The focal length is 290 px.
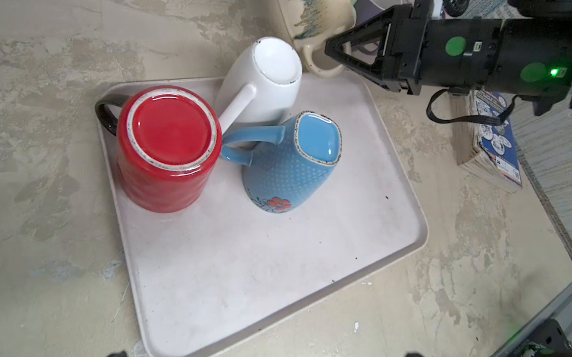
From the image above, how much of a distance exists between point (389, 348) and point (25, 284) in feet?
1.196

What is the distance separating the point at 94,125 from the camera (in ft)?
0.891

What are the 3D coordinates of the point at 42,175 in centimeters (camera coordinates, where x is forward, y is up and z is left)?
(24.3, 0.2, 21.6)

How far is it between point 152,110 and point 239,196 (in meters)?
0.128

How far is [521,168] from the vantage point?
0.637m

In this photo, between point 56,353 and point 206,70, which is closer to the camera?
point 56,353

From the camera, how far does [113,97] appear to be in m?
0.268

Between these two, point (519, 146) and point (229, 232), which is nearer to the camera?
point (229, 232)

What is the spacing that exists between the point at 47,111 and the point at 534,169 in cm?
86.7

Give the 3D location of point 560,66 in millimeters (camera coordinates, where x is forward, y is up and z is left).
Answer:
(239, 82, -213)

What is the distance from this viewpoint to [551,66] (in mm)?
241

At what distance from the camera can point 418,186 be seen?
444 millimetres

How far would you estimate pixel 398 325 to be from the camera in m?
0.359

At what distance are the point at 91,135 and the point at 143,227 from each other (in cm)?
9.8

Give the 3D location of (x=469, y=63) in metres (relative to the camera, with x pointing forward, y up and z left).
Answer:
(0.263, 0.094, -0.159)

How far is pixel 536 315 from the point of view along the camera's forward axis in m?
0.480

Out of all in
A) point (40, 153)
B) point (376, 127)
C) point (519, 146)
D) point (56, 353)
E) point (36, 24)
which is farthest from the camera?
point (519, 146)

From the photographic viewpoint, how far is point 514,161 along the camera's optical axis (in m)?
0.555

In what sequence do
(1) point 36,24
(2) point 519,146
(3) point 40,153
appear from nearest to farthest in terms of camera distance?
(3) point 40,153
(1) point 36,24
(2) point 519,146

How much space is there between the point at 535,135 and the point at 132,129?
31.03 inches

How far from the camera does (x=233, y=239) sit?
0.975 feet

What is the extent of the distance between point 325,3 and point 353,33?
5.6cm

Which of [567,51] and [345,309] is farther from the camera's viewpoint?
[345,309]
